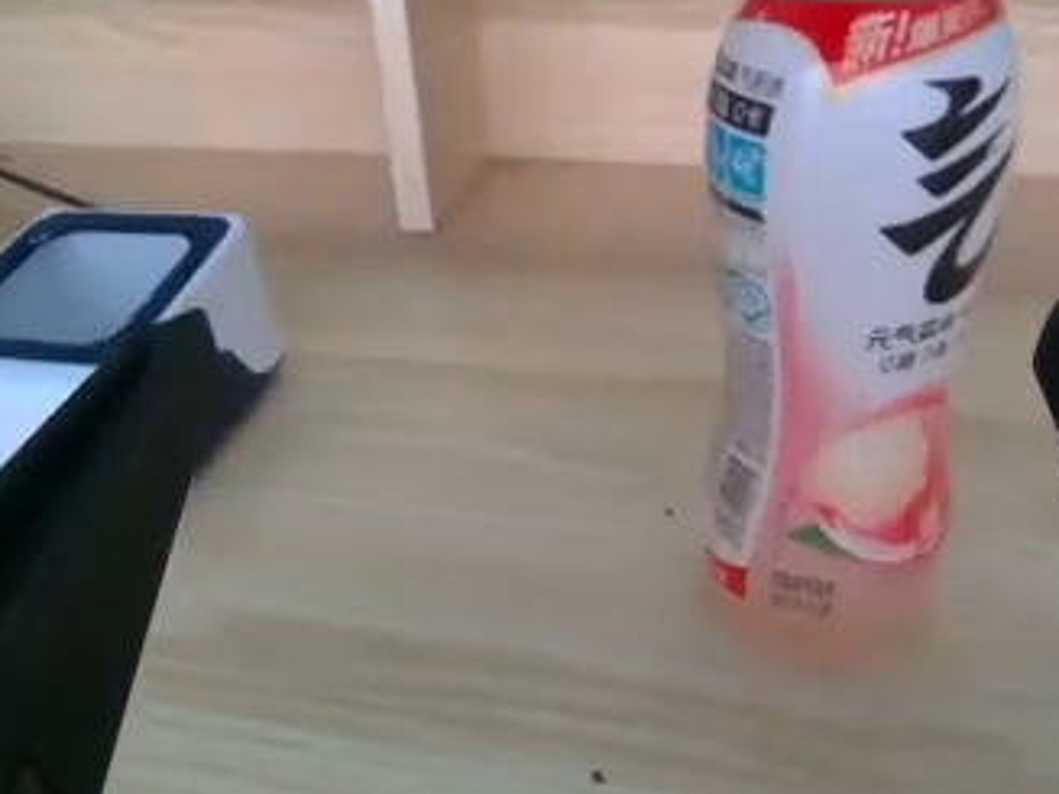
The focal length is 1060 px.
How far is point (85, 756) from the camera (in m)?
0.087
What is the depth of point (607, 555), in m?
0.342
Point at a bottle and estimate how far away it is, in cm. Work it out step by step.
Position in the image: (859, 105)
Edge pixels: (720, 231), (992, 231)
Size in the image = 992 - 720 = 272 px
Physical size ≈ 5.8 cm
Depth = focal length · physical size / size in the image = 1060 · 5.8 / 272 = 22.6 cm
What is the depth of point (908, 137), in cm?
20.9
